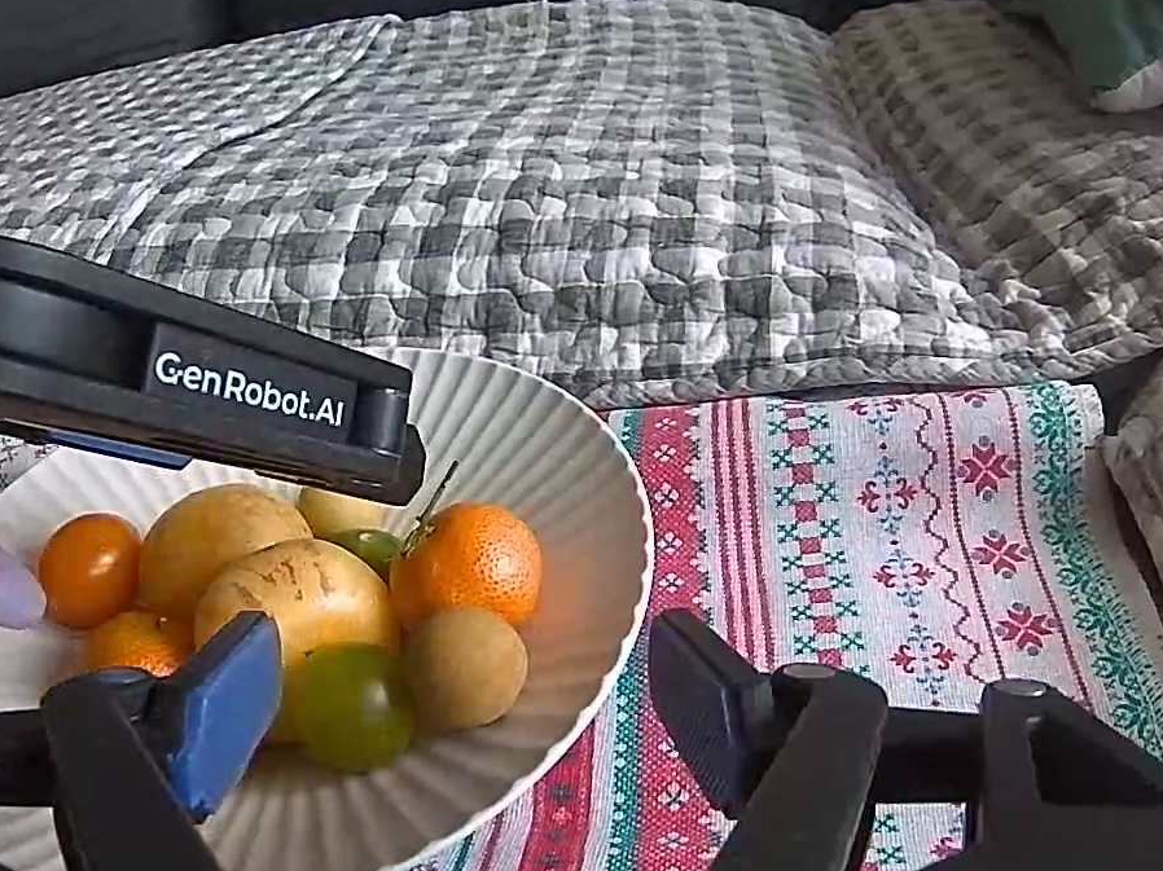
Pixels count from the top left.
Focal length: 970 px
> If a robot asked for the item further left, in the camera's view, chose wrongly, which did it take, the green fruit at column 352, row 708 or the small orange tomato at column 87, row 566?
The green fruit
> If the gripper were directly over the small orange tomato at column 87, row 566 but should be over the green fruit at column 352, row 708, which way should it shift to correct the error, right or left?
Right
